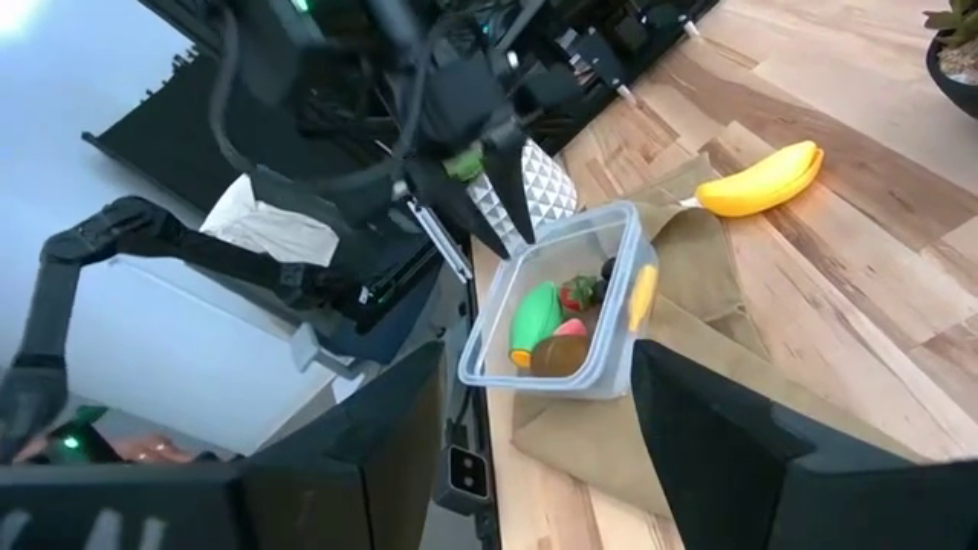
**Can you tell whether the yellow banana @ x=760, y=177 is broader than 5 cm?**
Nope.

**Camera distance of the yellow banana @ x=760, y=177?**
Approximately 379 mm.

